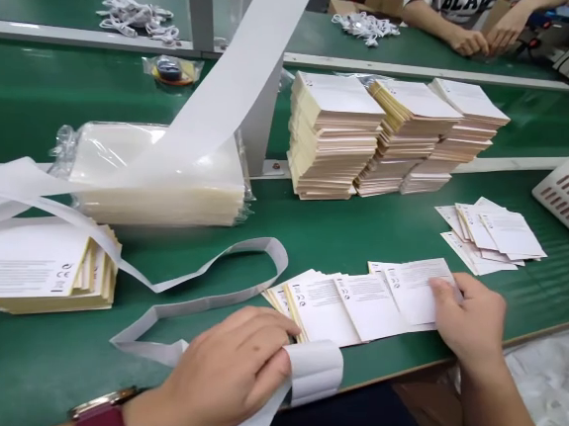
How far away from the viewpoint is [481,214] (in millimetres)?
452

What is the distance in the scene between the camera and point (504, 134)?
120.7cm

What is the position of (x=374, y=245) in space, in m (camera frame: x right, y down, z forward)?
(0.116, 0.055, 0.388)

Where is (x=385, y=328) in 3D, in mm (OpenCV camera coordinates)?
(103, 153, 286)

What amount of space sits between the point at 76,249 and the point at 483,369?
1.255 ft

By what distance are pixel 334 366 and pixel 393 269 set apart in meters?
0.169

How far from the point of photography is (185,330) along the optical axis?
10.53 inches

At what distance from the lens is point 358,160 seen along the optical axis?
0.376 meters

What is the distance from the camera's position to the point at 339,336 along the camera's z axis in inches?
10.51

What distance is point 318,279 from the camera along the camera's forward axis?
0.316 meters

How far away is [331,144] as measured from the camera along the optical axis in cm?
34.1

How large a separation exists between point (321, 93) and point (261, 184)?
6.60 inches

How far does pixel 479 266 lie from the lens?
0.387 metres

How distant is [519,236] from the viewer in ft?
1.398

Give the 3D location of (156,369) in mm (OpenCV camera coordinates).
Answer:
(-109, 175, 244)

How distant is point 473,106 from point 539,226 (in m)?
0.299
